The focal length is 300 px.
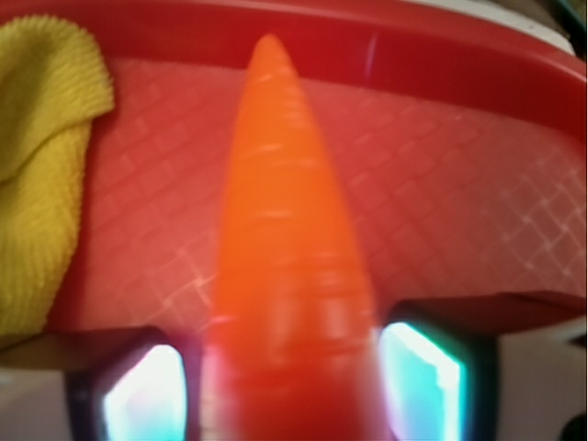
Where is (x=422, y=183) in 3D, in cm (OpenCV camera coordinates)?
(3.9, -1.1, 8.1)

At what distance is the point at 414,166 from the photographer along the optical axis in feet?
0.270

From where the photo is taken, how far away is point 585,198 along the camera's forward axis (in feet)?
0.270

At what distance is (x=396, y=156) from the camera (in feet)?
0.272

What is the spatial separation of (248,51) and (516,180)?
0.281ft

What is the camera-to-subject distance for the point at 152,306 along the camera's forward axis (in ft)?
0.242

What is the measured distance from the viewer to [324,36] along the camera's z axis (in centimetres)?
7.9

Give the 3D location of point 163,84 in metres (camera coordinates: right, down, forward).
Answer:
(-0.035, -0.042, 0.089)

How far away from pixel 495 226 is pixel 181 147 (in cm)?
8.9

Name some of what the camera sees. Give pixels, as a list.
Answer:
- carrot (286, 239)

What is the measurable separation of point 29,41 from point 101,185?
0.042 m

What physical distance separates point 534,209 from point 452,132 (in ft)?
0.104

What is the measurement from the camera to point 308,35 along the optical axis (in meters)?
0.080

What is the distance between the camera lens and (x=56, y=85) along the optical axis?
7.7 centimetres

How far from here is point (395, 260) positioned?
0.076m
